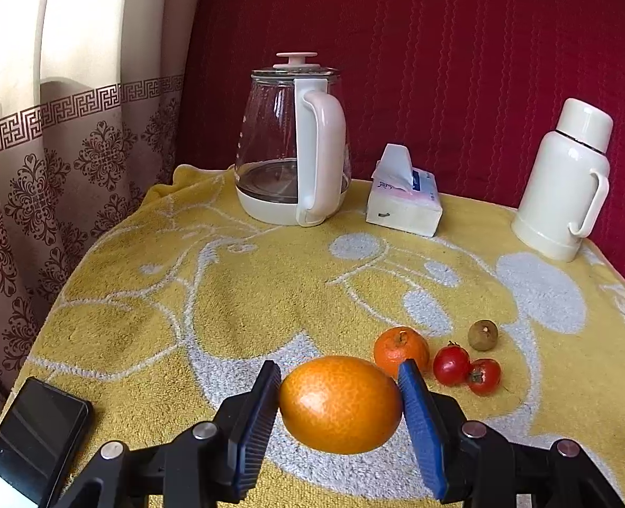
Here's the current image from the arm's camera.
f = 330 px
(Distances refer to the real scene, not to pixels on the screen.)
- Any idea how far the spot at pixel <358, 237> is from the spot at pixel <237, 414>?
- 31.0 centimeters
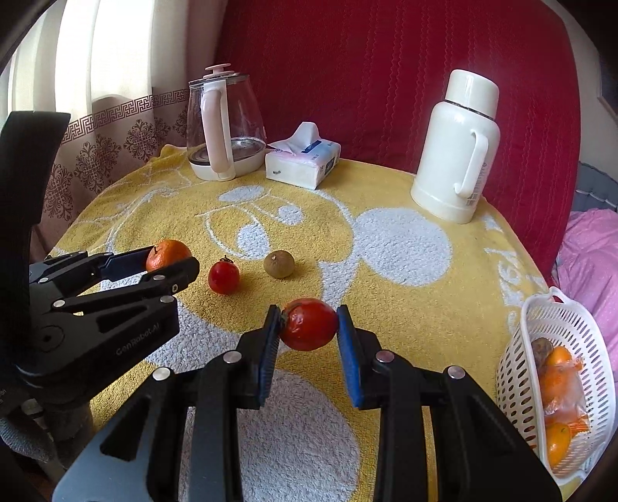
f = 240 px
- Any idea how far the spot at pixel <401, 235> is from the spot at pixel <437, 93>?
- 73.8 centimeters
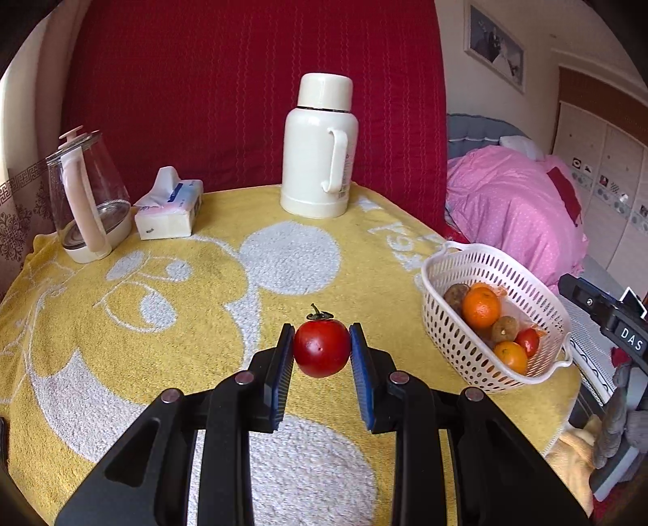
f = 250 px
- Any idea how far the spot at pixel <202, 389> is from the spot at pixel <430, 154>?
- 123.2 centimeters
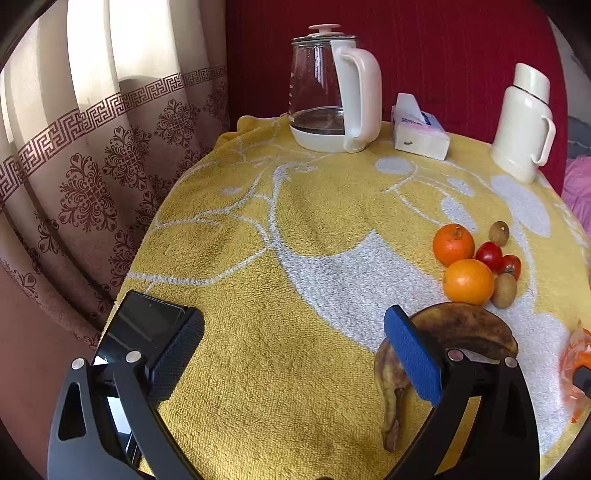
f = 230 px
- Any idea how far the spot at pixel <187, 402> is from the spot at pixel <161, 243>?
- 15.7 centimeters
